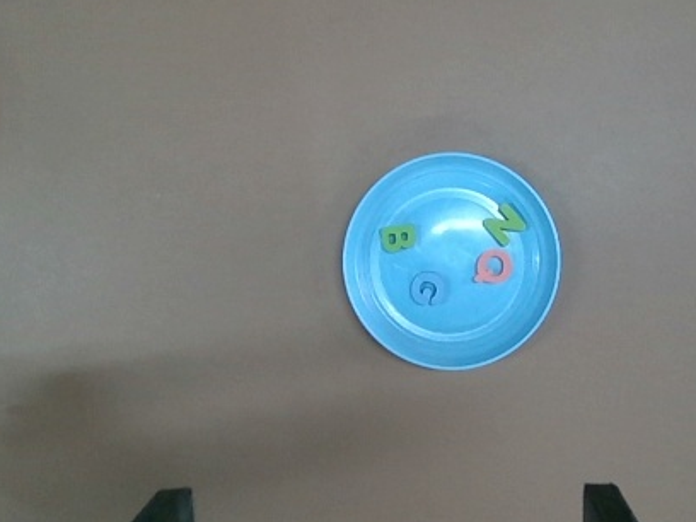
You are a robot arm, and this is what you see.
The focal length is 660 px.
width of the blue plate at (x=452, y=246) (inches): 8
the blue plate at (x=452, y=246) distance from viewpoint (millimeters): 622
